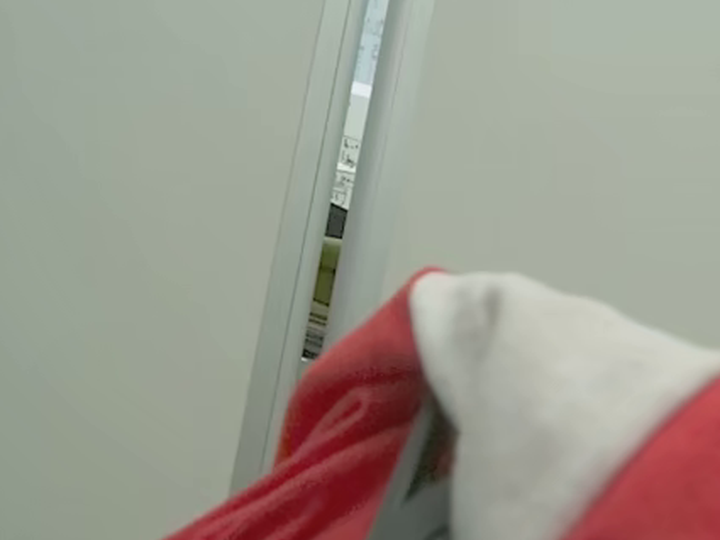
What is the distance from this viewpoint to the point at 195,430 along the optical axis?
0.600 m

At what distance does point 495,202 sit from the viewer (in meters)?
0.651

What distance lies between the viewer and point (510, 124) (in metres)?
0.658

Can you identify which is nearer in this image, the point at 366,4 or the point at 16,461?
the point at 16,461

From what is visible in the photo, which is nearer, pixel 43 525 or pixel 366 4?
pixel 43 525

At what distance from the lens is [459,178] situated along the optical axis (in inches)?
25.48

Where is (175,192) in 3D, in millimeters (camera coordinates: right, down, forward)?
(-125, -53, 612)

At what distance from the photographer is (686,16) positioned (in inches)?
27.34

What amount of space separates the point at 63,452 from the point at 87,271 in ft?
0.397

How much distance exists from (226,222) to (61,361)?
0.464ft

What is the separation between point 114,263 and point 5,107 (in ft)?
0.393

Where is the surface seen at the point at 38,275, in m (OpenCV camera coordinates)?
(-0.208, 0.005, 0.589)

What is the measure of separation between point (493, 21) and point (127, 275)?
0.334 meters

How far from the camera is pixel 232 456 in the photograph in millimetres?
603

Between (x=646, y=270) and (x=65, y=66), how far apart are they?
454 millimetres

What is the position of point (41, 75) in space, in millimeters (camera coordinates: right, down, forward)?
(-207, -127, 602)

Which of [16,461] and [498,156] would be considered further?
[498,156]

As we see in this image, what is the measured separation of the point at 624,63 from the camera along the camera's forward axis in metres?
0.681

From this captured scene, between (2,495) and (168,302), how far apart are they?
161mm

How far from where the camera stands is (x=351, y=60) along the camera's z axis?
64.3 centimetres

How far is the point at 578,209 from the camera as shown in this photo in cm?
66.3
